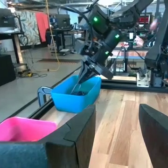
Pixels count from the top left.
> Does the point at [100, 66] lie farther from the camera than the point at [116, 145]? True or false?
true
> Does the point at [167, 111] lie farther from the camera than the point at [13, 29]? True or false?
false
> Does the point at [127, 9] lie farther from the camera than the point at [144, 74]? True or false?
false
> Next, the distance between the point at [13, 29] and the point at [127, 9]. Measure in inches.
164.9 inches
